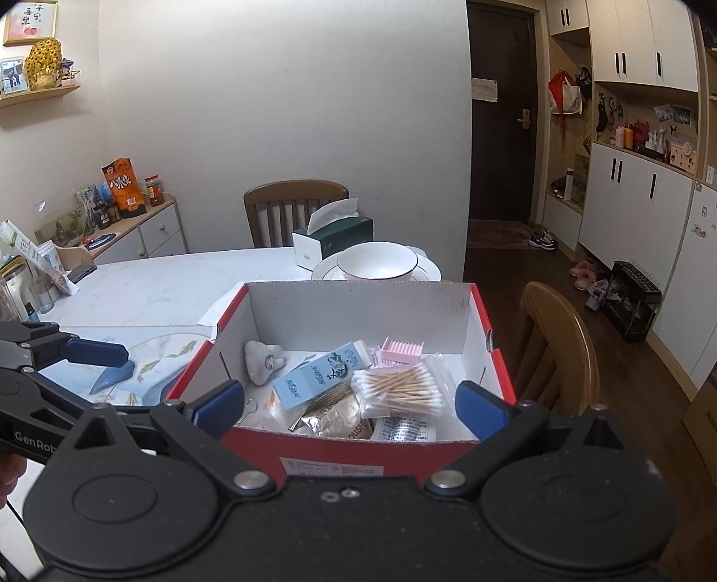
point (x=121, y=148) depth (from camera): 116.3 cm.
point (x=564, y=319) depth (from camera): 43.1 cm.
point (x=194, y=209) depth (from camera): 134.4 cm.
point (x=237, y=115) depth (from camera): 112.4 cm.
point (x=102, y=138) depth (from camera): 109.8 cm.
point (x=520, y=83) depth (from camera): 214.3 cm.
straight-line distance point (x=564, y=319) to point (x=121, y=148): 175.4 cm.
